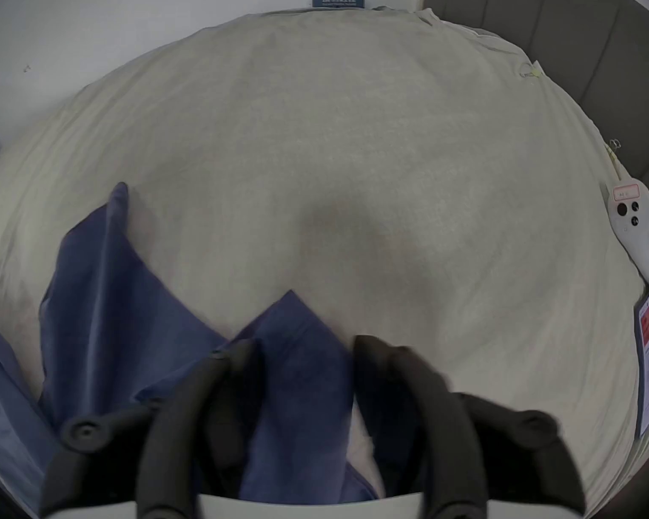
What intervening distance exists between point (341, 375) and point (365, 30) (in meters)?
0.483

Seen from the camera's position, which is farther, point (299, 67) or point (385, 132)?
point (299, 67)

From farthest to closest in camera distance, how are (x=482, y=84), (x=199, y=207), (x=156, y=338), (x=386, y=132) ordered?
(x=482, y=84) → (x=386, y=132) → (x=199, y=207) → (x=156, y=338)

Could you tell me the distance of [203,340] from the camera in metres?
0.113

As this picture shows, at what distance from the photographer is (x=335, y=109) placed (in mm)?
173

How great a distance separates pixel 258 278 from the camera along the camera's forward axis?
12.2cm

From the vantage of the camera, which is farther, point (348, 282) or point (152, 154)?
point (152, 154)

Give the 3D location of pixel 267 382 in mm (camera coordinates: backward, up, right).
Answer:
(-106, -60, -27)

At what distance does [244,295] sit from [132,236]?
0.098 m

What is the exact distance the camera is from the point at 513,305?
11.2cm

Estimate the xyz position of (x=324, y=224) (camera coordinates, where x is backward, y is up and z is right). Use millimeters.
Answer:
(-133, 19, 0)

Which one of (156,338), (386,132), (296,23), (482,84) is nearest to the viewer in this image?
(156,338)

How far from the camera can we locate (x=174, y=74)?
24.3 centimetres

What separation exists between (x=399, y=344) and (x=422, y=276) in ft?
0.122

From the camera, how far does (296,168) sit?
0.486ft

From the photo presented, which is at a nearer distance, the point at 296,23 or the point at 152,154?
the point at 152,154

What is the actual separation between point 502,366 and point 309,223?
0.443 feet

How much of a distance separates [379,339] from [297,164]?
0.117 m

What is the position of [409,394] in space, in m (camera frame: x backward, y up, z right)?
(-0.066, -0.043, 0.027)

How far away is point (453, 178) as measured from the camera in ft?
0.469

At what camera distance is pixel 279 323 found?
11.4cm

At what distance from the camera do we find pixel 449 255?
12.4cm

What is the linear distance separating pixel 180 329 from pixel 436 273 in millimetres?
142
